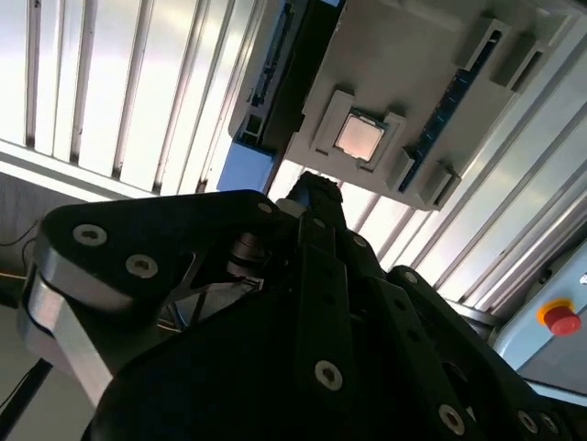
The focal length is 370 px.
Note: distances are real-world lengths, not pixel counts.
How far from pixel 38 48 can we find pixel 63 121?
6.0cm

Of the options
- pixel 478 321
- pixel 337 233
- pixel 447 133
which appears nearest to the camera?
pixel 337 233

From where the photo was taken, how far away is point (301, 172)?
343mm

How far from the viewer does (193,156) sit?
0.339 m

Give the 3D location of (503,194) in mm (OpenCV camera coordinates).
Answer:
(204, -24, 349)

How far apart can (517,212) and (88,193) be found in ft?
1.404

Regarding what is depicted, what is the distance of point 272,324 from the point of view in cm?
7.9

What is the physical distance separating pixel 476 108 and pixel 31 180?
415mm

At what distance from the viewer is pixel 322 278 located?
90mm

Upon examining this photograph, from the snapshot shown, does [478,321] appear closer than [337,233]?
No

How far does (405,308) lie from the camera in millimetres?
93

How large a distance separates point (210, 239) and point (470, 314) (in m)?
0.427

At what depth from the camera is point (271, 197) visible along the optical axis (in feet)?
1.176

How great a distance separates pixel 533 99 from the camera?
0.302m

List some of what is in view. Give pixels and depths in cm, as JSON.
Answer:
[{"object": "red stop button", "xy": [561, 319], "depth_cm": 35.7}, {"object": "disk", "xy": [245, 166], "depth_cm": 16.8}, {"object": "holder", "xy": [413, 65], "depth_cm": 28.2}]

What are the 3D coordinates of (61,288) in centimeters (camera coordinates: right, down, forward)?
(-4.4, 1.3, 6.9)

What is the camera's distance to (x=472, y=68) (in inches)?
10.45

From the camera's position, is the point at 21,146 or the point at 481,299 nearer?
the point at 21,146
